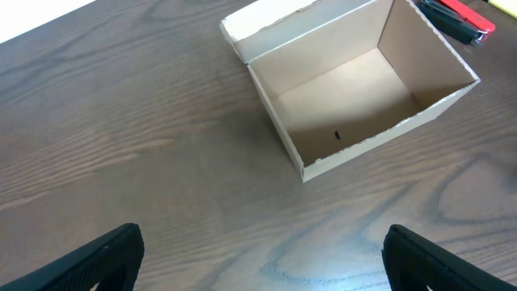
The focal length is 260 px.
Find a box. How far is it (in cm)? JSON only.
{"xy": [359, 72], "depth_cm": 37.7}
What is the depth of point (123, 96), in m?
0.44
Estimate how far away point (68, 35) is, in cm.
50.7
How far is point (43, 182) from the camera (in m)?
0.43
